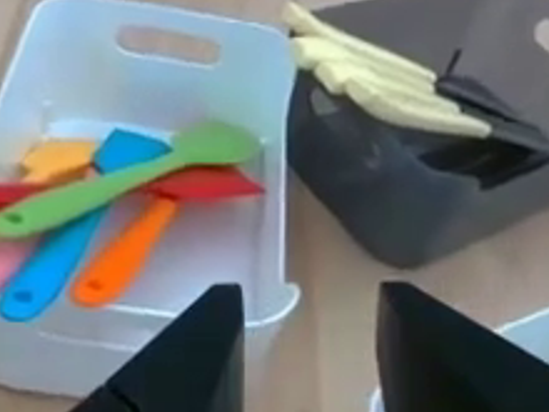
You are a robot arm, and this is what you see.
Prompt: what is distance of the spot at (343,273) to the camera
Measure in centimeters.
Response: 42.5 cm

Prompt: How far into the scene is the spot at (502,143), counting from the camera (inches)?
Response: 18.7 in

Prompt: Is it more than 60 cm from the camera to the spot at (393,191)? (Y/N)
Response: N

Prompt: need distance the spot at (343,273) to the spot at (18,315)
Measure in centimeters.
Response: 20.6 cm

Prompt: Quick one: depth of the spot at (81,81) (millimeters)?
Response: 439 mm

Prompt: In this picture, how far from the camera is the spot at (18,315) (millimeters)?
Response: 257 mm

